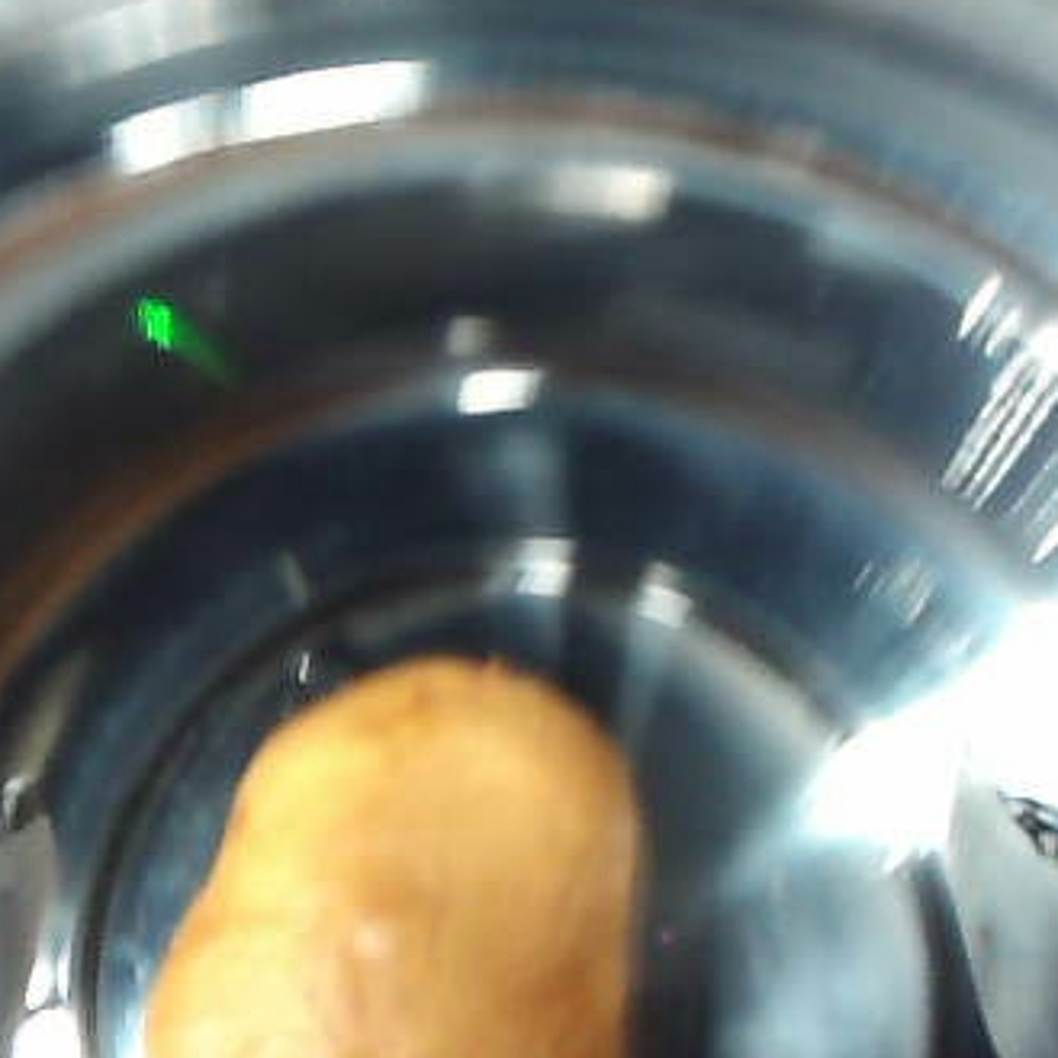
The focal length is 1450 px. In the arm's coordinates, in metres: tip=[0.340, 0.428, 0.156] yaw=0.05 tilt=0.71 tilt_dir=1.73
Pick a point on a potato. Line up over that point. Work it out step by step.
Potato: pixel (393, 982)
Going straight down, the gripper lands at: (529, 863)
Gap right in the image ≈ -0.015 m
Gap up in the image ≈ -0.013 m
Image right, in the arm's axes = (cos(yaw), sin(yaw)) = (cos(0.05), sin(0.05)) = (0.999, 0.050)
Image up, in the arm's axes = (-sin(yaw), cos(yaw)) = (-0.050, 0.999)
Move = gap right × image right + gap up × image up = -0.015 × (0.999, 0.050) + (-0.013) × (-0.050, 0.999) = (-0.014, -0.014) m
Target = tip + move = (0.340, 0.428) + (-0.014, -0.014) = (0.326, 0.414) m
Distance to move = √((-0.014)² + (-0.014)²) = 0.01980 m
Lined up already (within 0.02 m)? 0.01980 < 0.02, so yes
